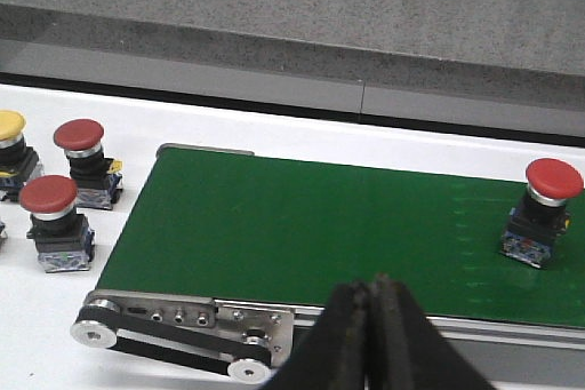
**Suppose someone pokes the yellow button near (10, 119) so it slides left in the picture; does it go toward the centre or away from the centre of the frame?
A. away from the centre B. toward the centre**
A

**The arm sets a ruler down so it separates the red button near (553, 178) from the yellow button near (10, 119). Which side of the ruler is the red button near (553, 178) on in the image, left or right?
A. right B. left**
A

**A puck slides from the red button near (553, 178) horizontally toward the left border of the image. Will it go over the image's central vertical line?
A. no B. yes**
B

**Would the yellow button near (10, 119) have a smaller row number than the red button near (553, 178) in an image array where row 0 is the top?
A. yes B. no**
A

